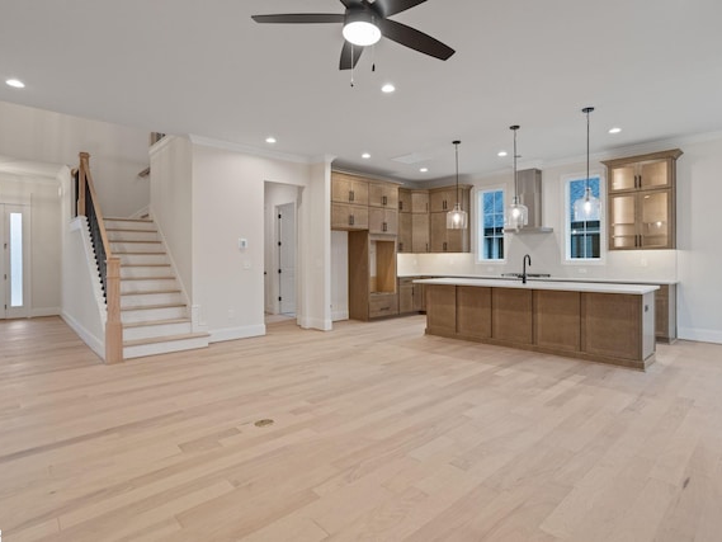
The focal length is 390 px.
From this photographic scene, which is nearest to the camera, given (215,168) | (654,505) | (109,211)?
(654,505)

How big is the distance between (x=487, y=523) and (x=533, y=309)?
3802 millimetres

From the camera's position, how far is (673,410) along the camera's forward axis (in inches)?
125

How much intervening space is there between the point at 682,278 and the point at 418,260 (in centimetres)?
512

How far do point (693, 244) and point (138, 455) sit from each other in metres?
7.38

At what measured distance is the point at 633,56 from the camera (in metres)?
3.46

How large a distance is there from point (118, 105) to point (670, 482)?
19.9ft

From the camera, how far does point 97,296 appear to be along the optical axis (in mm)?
5439

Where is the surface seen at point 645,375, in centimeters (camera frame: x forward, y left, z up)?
(413, -305, -112)

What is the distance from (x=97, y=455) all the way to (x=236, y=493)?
1150 mm

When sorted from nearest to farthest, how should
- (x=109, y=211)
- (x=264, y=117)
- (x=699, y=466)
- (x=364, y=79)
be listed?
(x=699, y=466)
(x=364, y=79)
(x=264, y=117)
(x=109, y=211)

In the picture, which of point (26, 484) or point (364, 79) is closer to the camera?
point (26, 484)

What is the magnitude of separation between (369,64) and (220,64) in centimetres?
139

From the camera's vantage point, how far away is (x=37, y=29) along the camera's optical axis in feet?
10.3

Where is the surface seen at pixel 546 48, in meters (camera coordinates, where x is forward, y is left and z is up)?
(3.33, -1.60, 1.91)

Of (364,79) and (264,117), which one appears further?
(264,117)

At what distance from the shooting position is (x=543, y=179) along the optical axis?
24.2 ft

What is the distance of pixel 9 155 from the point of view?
7.29m

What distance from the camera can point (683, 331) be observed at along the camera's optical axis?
19.3 feet

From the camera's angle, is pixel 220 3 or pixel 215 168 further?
pixel 215 168

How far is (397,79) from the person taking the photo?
3957 mm

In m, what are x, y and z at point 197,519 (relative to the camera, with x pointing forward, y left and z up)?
(1.93, 0.80, -1.21)

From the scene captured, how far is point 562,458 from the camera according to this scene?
2.46 m
